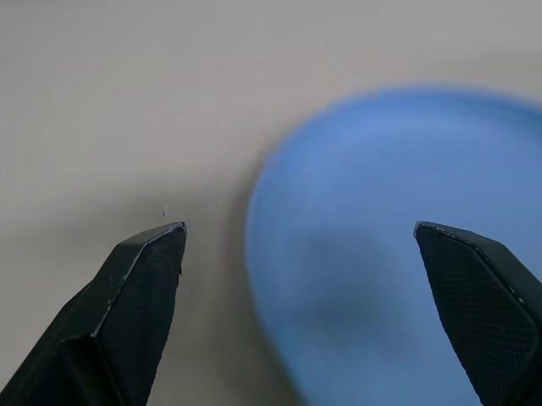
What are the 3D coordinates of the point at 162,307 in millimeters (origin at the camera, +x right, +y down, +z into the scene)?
(-26, 25, 81)

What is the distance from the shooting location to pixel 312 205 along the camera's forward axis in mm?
155

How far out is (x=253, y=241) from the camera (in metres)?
0.13

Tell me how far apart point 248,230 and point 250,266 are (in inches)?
0.60

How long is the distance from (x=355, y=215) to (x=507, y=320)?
95mm

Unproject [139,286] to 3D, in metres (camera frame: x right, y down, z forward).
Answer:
(-0.028, 0.017, 0.070)

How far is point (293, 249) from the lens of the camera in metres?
0.14

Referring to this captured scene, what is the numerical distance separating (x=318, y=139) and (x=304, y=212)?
0.04 meters

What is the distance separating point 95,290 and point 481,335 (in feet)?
0.26

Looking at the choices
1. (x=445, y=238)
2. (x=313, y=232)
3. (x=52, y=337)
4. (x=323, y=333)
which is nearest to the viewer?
(x=52, y=337)

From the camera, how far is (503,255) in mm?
71

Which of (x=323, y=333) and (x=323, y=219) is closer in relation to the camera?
(x=323, y=333)

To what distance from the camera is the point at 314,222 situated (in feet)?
0.49

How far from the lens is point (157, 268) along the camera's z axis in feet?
0.26

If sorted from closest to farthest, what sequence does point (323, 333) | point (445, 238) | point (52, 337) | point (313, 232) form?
point (52, 337) → point (445, 238) → point (323, 333) → point (313, 232)

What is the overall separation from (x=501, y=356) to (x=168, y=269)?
0.08m

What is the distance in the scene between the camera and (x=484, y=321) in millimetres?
70

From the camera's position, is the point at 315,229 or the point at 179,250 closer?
the point at 179,250

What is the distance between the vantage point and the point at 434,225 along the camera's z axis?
0.313 ft

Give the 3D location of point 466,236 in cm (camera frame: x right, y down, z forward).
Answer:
(4.8, 0.8, 8.2)

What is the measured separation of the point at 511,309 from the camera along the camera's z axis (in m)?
0.06

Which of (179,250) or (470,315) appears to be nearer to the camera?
(470,315)
